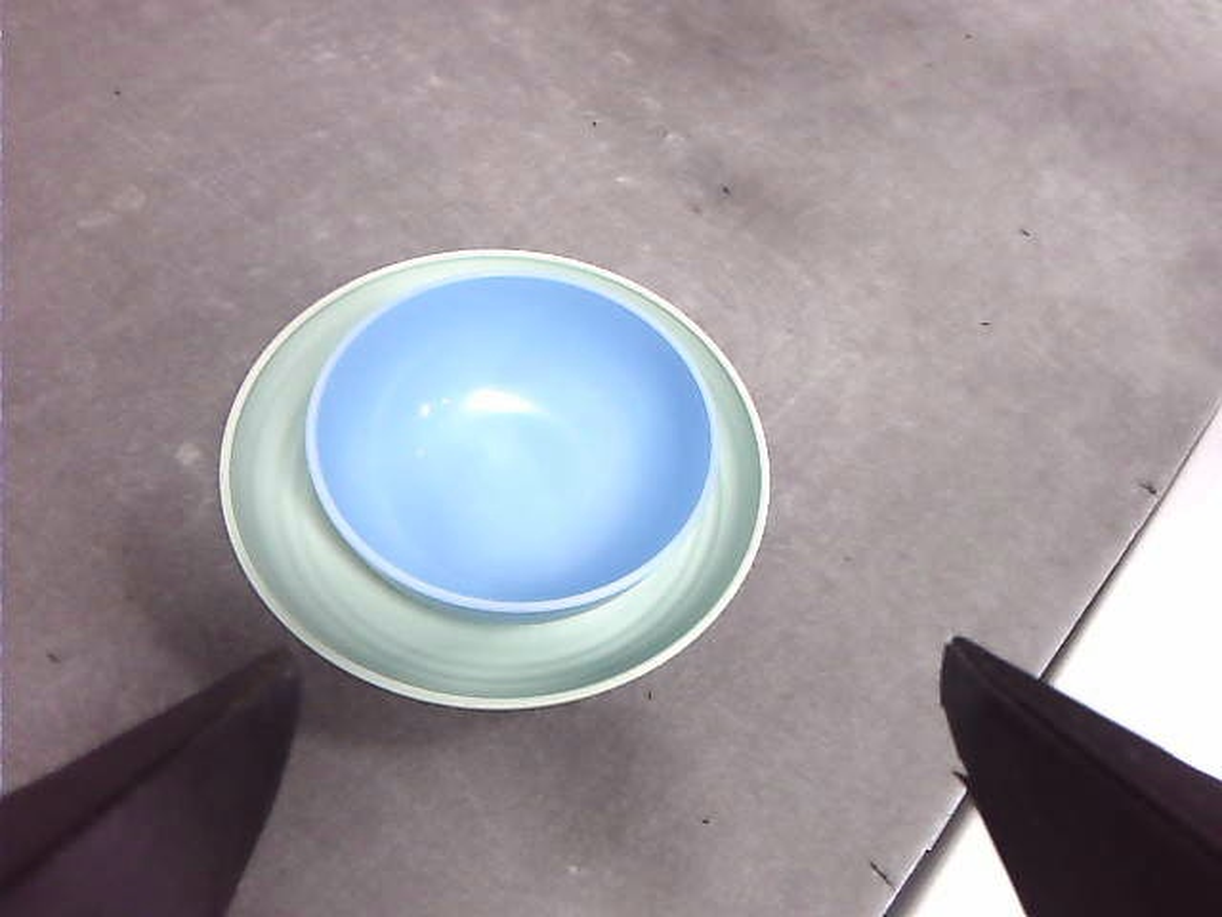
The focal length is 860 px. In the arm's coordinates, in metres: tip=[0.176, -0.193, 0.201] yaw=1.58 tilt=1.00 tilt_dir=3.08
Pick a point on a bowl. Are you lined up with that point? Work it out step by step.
Bowl: at (510, 436)
Where the gripper would land, going straight down: (572, 908)
Gap right in the image ≈ -0.030 m
Gap up in the image ≈ 0.161 m
Image right, in the arm's axes = (cos(yaw), sin(yaw)) = (cos(1.58), sin(1.58)) = (-0.009, 1.000)
Image up, in the arm's axes = (-sin(yaw), cos(yaw)) = (-1.000, -0.009)
Move = gap right × image right + gap up × image up = -0.030 × (-0.009, 1.000) + 0.161 × (-1.000, -0.009) = (-0.161, -0.031) m
New position = tip + move = (0.176, -0.193) + (-0.161, -0.031) = (0.015, -0.224) m
Length of the move = √((-0.161)² + (-0.031)²) = 0.164 m
Lined up (within 0.02 m)? 0.164 ≥ 0.02, so no
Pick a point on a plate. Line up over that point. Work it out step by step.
Plate: at (327, 595)
Where the gripper would land, going straight down: (572, 908)
Gap right in the image ≈ -0.076 m
Gap up in the image ≈ 0.072 m
Image right, in the arm's axes = (cos(yaw), sin(yaw)) = (cos(1.58), sin(1.58)) = (-0.009, 1.000)
Image up, in the arm's axes = (-sin(yaw), cos(yaw)) = (-1.000, -0.009)
Move = gap right × image right + gap up × image up = -0.076 × (-0.009, 1.000) + 0.072 × (-1.000, -0.009) = (-0.071, -0.077) m
New position = tip + move = (0.176, -0.193) + (-0.071, -0.077) = (0.105, -0.270) m
Length of the move = √((-0.071)² + (-0.077)²) = 0.105 m
Lined up before the move (within 0.02 m)? 0.105 ≥ 0.02, so no
